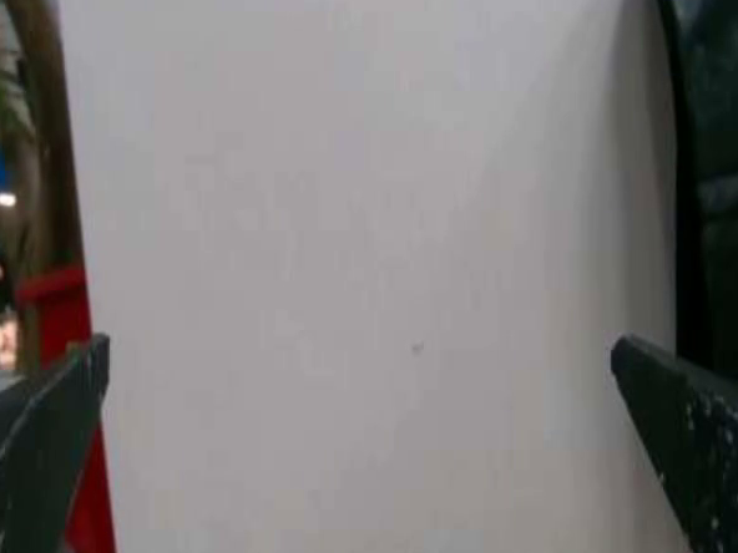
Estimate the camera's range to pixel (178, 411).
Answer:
About 49.0 cm from the camera.
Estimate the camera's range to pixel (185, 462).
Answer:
About 49.0 cm from the camera.
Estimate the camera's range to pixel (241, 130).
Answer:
About 48.0 cm from the camera.
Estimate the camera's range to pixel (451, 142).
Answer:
About 45.3 cm from the camera.
